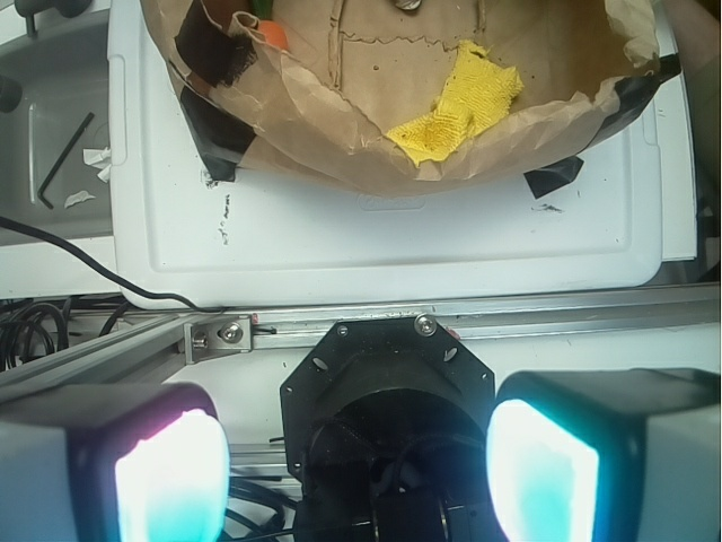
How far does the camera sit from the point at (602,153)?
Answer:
26.6 centimeters
